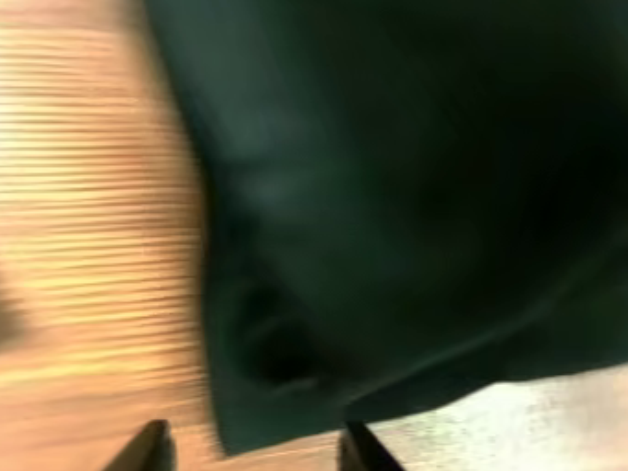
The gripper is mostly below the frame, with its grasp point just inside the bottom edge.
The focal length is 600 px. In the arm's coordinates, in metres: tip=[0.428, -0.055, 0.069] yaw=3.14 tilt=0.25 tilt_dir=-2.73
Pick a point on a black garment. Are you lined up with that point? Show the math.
Black garment: pixel (511, 96)
Where the gripper would land: (192, 259)
Error right in the image ≈ 0.093 m
Error up in the image ≈ 0.043 m
Image right, in the arm's axes = (cos(yaw), sin(yaw)) = (cos(3.14), sin(3.14)) = (-1.000, 0.002)
Image up, in the arm's axes = (-sin(yaw), cos(yaw)) = (-0.002, -1.000)
Move = error right · image right + error up · image up = 0.093 · (-1.000, 0.002) + 0.043 · (-0.002, -1.000) = (-0.093, -0.043) m
New position = tip + move = (0.428, -0.055) + (-0.093, -0.043) = (0.335, -0.098) m
Length of the move = √((-0.093)² + (-0.043)²) = 0.102 m
Lined up (within 0.02 m)? 0.102 ≥ 0.02, so no
